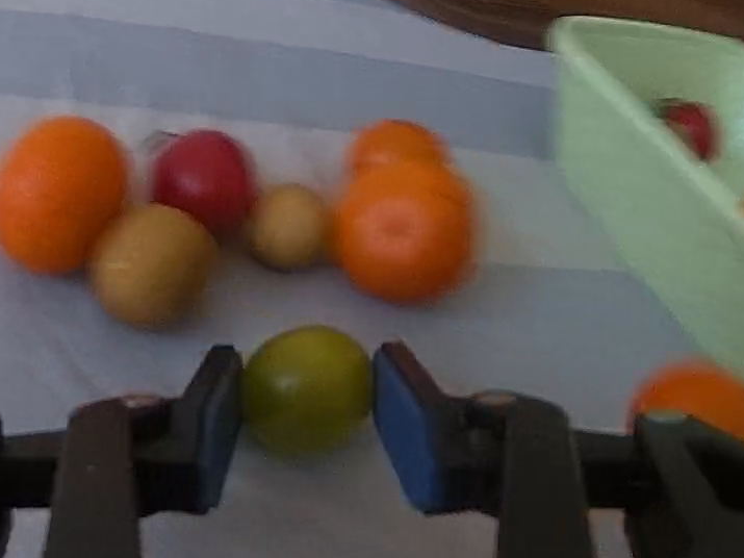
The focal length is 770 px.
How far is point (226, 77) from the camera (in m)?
0.272
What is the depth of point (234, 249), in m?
0.204
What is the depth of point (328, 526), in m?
0.149
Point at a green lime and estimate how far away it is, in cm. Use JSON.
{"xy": [306, 387], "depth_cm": 13.5}
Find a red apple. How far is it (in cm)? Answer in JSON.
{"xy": [202, 177], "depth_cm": 19.1}
